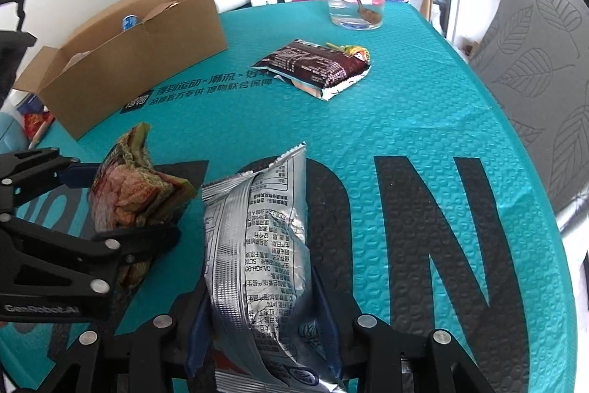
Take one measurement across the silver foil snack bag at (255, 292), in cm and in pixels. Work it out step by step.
Physical size ≈ 3.9 cm
Edges: (210, 300), (313, 282)
Size in the image = √((313 - 210)² + (300 - 282)²) = 105 px
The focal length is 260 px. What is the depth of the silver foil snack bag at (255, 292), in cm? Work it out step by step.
Depth = focal length · physical size / size in the image = 260 · 3.9 / 105 = 9.7 cm
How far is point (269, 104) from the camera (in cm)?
20.5
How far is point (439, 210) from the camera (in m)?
0.129
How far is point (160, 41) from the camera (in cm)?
23.1
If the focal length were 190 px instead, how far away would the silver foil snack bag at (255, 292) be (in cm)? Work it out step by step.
Depth = focal length · physical size / size in the image = 190 · 3.9 / 105 = 7.1 cm
